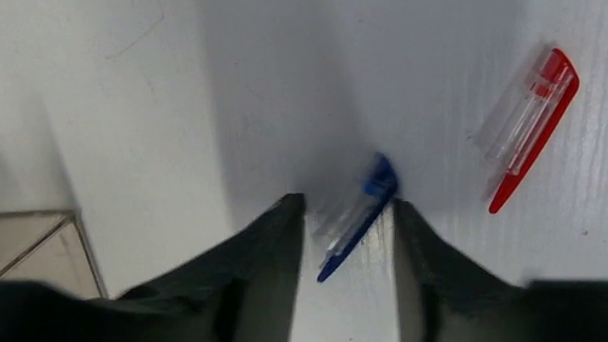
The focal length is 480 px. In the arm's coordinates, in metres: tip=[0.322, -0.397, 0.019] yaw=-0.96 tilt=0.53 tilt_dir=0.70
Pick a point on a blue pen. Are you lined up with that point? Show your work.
Blue pen: pixel (382, 183)
Going straight down, the gripper lands at: (346, 206)
Offset right in the image: about 0.011 m
Offset up in the image: about 0.008 m
Image right, in the arm's axes = (cos(yaw), sin(yaw)) = (cos(-0.96), sin(-0.96)) = (0.574, -0.819)
Image up, in the arm's axes = (-sin(yaw), cos(yaw)) = (0.819, 0.574)
Move = offset right * image right + offset up * image up = 0.011 * (0.574, -0.819) + 0.008 * (0.819, 0.574) = (0.013, -0.004) m
Target = tip + move = (0.322, -0.397) + (0.013, -0.004) = (0.335, -0.401) m
Length of the move = sqrt(0.013^2 + (-0.004)^2) = 0.014 m
Lined up (within 0.02 m)? 0.014 < 0.02, so yes
